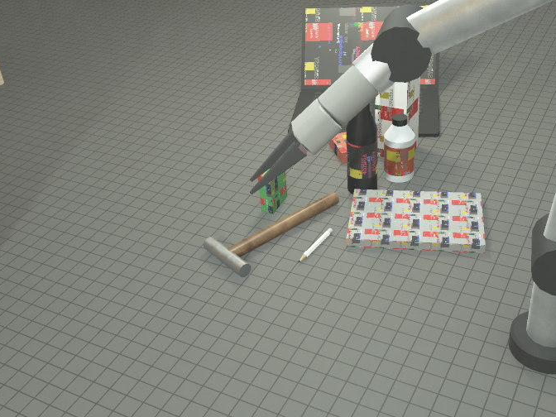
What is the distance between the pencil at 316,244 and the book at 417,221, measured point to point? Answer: 0.6 ft
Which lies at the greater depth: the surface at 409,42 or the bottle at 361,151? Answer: The bottle at 361,151
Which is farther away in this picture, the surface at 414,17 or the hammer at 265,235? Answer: The hammer at 265,235
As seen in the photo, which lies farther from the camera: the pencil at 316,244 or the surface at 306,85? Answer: The surface at 306,85
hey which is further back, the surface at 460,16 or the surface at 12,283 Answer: The surface at 12,283
